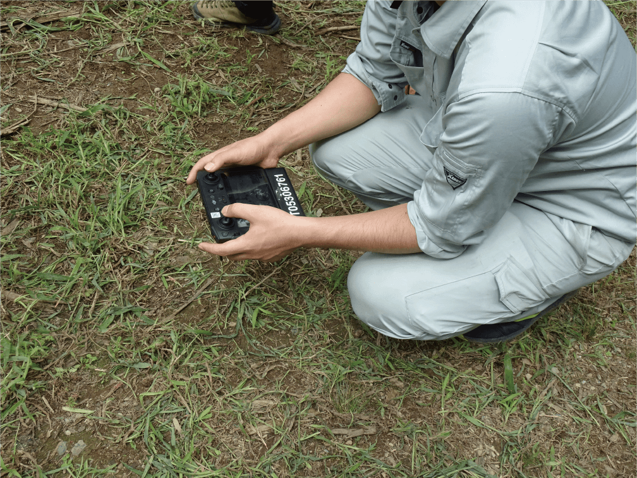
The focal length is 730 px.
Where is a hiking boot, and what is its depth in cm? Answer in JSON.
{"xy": [510, 326], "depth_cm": 133.2}
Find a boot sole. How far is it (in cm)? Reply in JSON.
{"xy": [523, 324], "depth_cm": 133.4}
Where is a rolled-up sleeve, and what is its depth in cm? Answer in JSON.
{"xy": [480, 166], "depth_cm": 103.6}
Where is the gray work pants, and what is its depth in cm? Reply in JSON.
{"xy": [467, 276], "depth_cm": 122.9}
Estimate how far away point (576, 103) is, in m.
1.01
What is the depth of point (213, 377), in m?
1.29
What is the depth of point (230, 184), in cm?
131.2
